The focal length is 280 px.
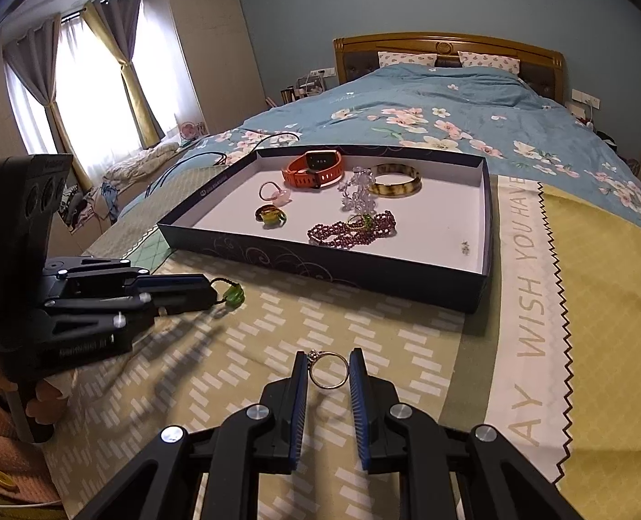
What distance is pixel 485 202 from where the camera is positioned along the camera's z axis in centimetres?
19.8

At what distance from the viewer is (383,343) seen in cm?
14.8

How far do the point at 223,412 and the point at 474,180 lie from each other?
0.302 m

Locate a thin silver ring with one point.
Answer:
[328, 370]

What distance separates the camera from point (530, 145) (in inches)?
23.92

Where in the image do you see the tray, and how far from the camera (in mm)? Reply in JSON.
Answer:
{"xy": [325, 267], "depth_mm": 182}

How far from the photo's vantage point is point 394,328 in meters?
0.153

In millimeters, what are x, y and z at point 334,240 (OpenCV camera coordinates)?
(11, -16, 220)

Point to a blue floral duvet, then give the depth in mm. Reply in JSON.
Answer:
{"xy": [438, 108], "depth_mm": 774}

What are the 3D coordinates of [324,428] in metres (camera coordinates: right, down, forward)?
(0.002, 0.080, 0.117)

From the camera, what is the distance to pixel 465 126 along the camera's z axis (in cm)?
68.6

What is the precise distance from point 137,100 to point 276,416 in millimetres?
2776

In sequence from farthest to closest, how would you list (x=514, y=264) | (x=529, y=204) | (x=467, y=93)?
(x=467, y=93), (x=529, y=204), (x=514, y=264)

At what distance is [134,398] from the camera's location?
143 millimetres

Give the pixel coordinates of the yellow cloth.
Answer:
(621, 317)

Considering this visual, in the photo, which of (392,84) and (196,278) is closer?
(196,278)

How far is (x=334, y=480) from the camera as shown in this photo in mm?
96

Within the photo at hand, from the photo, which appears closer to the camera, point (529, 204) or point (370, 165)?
point (529, 204)

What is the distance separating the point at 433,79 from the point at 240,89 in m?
1.866

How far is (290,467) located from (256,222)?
0.778ft

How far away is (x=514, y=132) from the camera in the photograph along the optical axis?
26.99 inches
